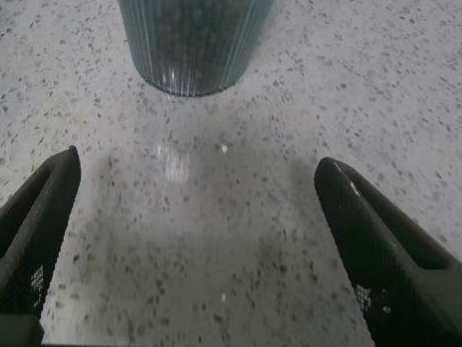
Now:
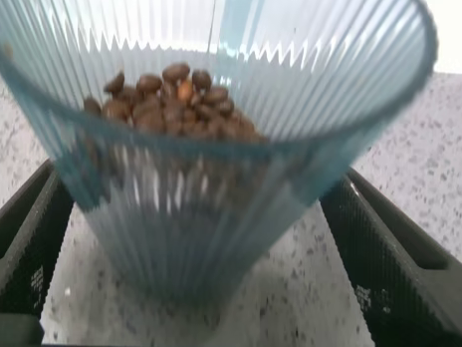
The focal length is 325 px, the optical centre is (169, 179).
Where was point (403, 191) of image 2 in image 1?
[374, 32]
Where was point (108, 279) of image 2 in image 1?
[134, 83]
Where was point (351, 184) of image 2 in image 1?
on the gripper
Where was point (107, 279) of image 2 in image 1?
[133, 83]
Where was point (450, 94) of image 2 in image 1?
out of view
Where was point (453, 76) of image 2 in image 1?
out of view
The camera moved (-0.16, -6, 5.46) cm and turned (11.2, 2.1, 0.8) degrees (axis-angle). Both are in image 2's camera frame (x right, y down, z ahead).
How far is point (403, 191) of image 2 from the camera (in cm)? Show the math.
Same point in image 1: (374, 32)
Lens distortion: small
Corrected for the turn = (374, 32) rotated by (-11.2, -2.1, -0.8) degrees = (344, 103)
Disparity in y = 103 - 191 = -88 px
Pixels from centre = 103 - 179 = -76 px
Depth = (focal length * move down - pixels from centre * move ahead) / disparity = (325 * (-6) - (-76) * 5.46) / (-88) = (-1950 - (-414.96)) / (-88) = -1535.04 / (-88) = 17.4 cm
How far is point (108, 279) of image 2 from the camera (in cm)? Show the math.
Same point in image 1: (134, 83)
Lens distortion: small
Corrected for the turn = (134, 83) rotated by (-11.2, -2.1, -0.8) degrees = (123, 149)
Disparity in y = 149 - 279 = -130 px
Pixels from centre = 149 - 179 = -30 px
Depth = (focal length * move down - pixels from centre * move ahead) / disparity = (325 * (-6) - (-30) * 5.46) / (-130) = (-1950 - (-163.8)) / (-130) = -1786.2 / (-130) = 13.7 cm
